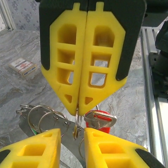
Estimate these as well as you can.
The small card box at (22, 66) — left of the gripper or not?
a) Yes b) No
a

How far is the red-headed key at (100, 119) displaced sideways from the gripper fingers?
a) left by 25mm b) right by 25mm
b

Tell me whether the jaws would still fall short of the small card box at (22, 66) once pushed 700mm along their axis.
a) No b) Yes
a

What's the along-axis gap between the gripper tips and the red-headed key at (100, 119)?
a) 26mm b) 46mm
a

